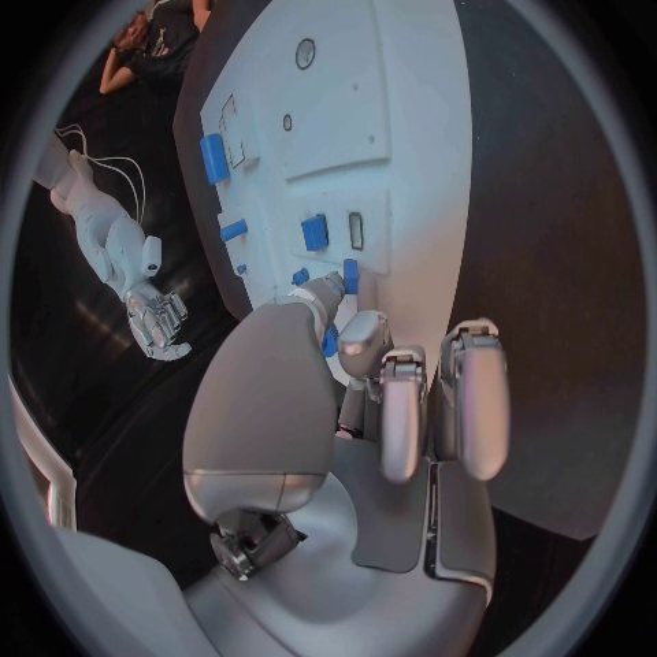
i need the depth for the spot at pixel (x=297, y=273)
Its depth is about 8 in.
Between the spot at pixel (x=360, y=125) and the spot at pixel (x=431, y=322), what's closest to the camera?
I'd say the spot at pixel (x=360, y=125).
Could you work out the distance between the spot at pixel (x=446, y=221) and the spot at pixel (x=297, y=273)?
Estimated: 6 in.
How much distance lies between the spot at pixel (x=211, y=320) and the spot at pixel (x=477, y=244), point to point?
Roughly 58 in.
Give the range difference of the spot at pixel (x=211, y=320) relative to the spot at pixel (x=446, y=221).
The spot at pixel (x=211, y=320) is 43 in farther back.
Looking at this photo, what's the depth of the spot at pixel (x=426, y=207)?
Estimated at 4 in.
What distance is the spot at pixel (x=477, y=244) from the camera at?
Its depth is about 4 in.
